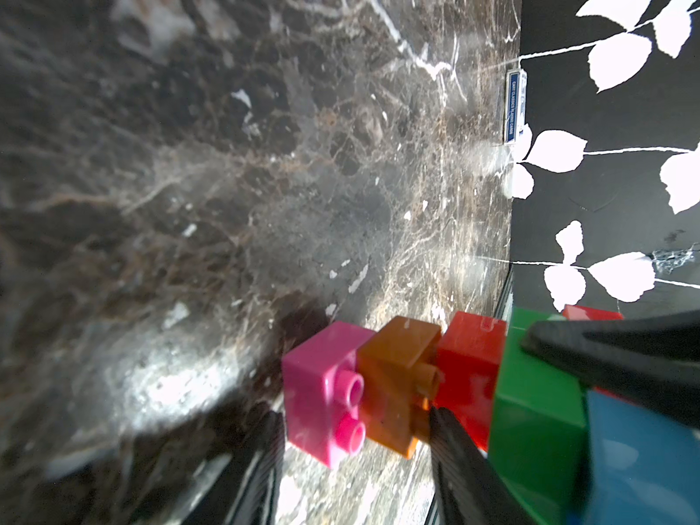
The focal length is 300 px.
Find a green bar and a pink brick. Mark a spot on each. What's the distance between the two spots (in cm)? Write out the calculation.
Green bar: pixel (538, 428), depth ≈ 6.7 cm
Pink brick: pixel (322, 380), depth ≈ 9.0 cm
Gap across the image ≈ 5.1 cm
Depth gap = 9.0 − 6.7 = 2.3 cm
Straight-line distance = √(gap across the image² + depth gap²) = √(5.1² + 2.3²) = 5.6 cm
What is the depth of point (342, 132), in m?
0.12
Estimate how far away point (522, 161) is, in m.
0.62
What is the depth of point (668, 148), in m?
0.51
